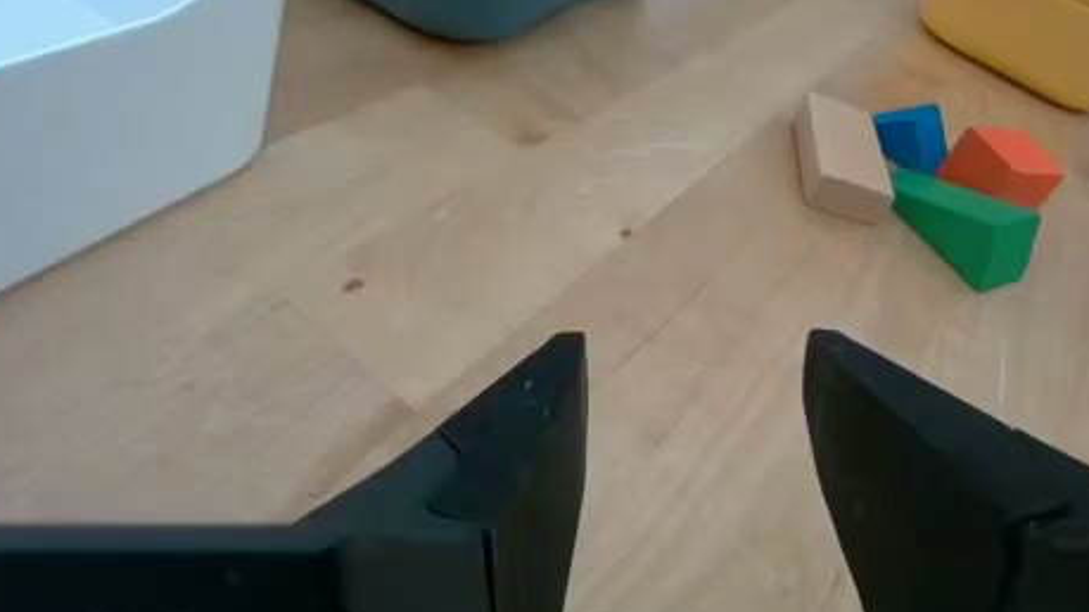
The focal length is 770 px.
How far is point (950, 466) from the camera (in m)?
0.067
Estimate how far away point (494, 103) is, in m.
0.266
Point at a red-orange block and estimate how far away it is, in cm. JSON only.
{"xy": [1000, 164], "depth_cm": 29.1}
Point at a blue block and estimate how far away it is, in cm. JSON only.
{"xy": [909, 129], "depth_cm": 31.7}
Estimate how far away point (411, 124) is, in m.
0.243
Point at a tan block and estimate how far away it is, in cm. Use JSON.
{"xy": [845, 179], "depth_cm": 27.3}
